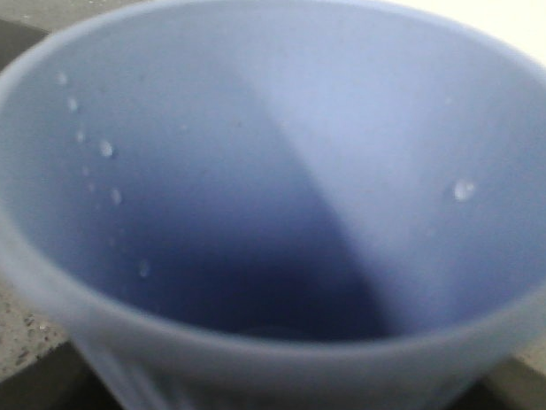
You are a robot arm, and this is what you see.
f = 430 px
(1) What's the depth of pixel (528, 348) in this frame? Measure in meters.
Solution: ~0.165 m
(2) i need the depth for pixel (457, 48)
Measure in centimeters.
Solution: ~7.9 cm
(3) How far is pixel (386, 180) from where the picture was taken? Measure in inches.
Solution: ~3.8 in
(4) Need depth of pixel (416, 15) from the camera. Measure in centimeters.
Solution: ~8.2 cm
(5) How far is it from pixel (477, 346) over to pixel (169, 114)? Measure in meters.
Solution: ~0.068 m
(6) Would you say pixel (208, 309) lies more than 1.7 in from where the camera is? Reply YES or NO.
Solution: YES
